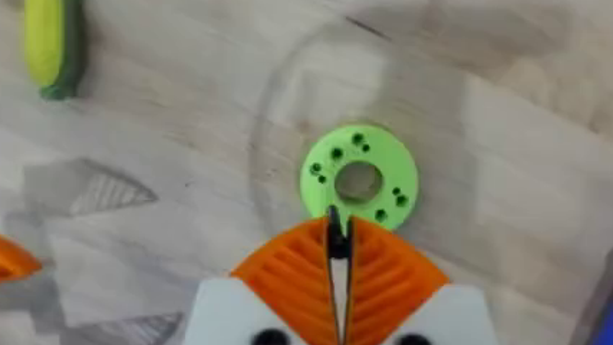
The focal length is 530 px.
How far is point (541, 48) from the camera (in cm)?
38.6
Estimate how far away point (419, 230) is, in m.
0.42
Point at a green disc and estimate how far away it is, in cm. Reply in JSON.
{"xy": [362, 143], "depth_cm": 38.8}
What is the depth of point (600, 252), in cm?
42.5
